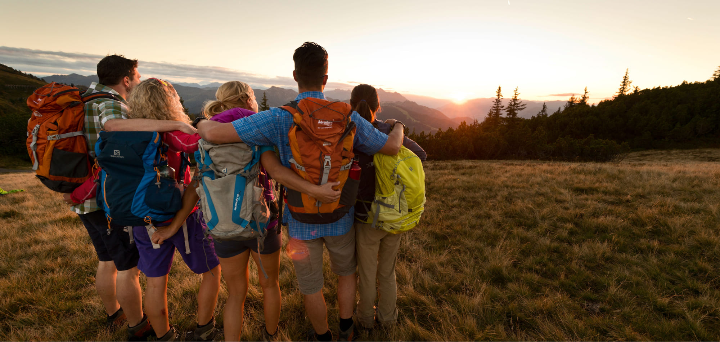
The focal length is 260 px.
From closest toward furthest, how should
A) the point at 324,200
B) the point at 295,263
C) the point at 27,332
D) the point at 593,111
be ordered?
the point at 324,200 < the point at 295,263 < the point at 27,332 < the point at 593,111

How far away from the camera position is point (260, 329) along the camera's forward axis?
329 centimetres

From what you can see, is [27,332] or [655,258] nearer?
[27,332]

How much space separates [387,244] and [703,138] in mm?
60671

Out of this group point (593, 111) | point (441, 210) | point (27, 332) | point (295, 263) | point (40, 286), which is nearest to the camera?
point (295, 263)

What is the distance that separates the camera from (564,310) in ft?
11.1

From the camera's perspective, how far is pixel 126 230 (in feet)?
8.80

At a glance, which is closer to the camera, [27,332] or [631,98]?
[27,332]

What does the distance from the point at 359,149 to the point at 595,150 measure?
1275 inches

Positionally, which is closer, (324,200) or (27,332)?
(324,200)

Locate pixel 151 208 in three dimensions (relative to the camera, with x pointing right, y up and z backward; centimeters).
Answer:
(-184, -33, -233)

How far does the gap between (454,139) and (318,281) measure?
37.3 meters

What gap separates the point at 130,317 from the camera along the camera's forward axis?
2.95m

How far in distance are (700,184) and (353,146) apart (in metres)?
10.9

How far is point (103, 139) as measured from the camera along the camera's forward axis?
227 cm

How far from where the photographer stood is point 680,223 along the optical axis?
17.3 feet

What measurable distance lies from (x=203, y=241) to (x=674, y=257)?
23.3 ft

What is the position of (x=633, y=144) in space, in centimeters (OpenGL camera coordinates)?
(4226, 406, -4081)

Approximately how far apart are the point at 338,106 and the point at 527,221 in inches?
239

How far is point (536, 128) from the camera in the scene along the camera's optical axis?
156ft

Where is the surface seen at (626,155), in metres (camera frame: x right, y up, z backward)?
(32.17, 1.82, -31.86)

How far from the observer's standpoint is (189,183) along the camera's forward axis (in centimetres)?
253

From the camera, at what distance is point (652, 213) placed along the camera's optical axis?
19.1ft
